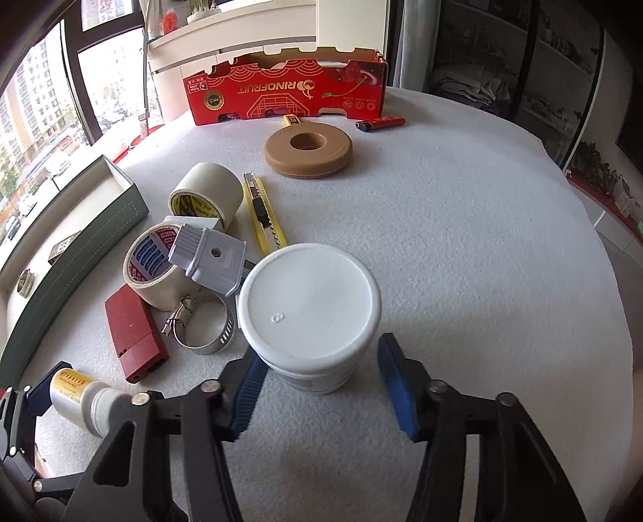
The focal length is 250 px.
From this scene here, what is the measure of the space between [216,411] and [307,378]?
0.115 feet

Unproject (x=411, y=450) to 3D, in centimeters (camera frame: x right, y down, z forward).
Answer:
(4.3, 8.7, 9.4)

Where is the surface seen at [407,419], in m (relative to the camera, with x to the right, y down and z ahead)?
(0.027, 0.048, 0.068)

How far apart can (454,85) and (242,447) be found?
1.166 metres

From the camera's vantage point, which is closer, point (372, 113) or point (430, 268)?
point (430, 268)

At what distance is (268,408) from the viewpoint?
10.7 cm

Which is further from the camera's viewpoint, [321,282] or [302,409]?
[302,409]

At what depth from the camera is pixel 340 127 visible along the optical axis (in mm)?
271

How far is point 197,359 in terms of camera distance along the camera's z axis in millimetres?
120

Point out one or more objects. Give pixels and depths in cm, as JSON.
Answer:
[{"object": "upright jar", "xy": [310, 313], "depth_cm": 6.2}]

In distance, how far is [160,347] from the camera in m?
0.114

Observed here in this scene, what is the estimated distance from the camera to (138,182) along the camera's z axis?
226 millimetres

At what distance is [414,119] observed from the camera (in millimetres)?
300

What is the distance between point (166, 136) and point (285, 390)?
41.8 cm

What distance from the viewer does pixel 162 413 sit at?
0.202ft

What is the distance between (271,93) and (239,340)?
0.314m

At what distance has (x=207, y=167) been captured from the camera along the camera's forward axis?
141mm

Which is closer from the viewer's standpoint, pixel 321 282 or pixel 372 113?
pixel 321 282
